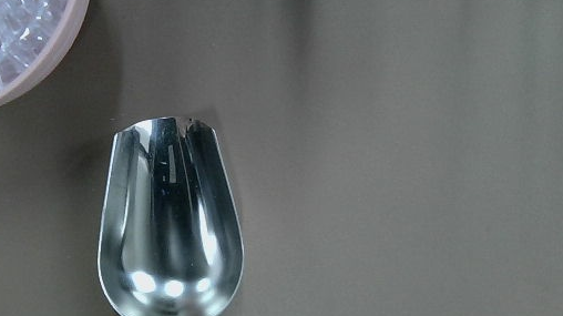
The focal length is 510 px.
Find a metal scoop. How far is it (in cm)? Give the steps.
Location: (170, 247)
Edge pixels: (108, 297), (232, 297)
Apparent span = 232 − 108 = 124 px
Real span ≈ 8.1 cm
Distance = focal length × real span / apparent span = 510 × 8.1 / 124 = 33.3 cm
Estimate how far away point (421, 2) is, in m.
0.353
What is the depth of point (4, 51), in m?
0.303
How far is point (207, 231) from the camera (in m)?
0.346
